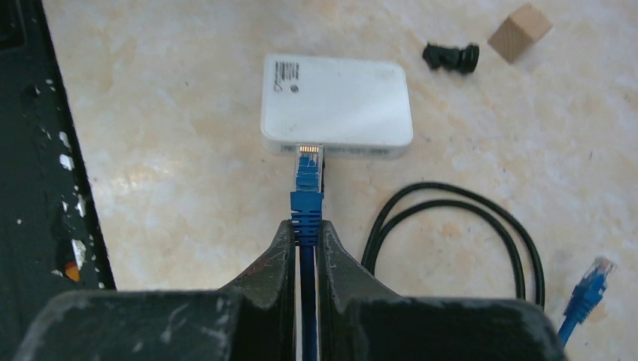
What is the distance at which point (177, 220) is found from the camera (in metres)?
0.204

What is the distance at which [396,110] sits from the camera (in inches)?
8.95

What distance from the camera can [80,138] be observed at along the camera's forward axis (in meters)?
0.213

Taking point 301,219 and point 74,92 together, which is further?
point 74,92

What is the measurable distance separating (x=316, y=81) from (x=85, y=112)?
159mm

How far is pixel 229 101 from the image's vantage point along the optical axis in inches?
9.34

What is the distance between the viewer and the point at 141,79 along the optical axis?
9.21 inches

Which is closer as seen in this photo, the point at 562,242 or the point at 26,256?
the point at 26,256

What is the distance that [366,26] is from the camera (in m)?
0.280

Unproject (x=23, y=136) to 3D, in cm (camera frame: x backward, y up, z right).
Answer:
(-20.6, 3.0, -18.9)

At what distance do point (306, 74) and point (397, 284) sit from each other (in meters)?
0.154

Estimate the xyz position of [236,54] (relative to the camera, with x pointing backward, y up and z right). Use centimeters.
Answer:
(-25.2, 10.0, -6.4)

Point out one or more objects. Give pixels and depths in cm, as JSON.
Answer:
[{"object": "switch", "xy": [335, 93], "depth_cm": 22.5}]

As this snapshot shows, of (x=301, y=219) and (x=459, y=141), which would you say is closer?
(x=301, y=219)

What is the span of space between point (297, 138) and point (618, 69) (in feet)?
1.059

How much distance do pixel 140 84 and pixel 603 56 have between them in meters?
0.412

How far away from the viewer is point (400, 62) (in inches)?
10.69

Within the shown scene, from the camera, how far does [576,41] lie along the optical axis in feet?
1.020
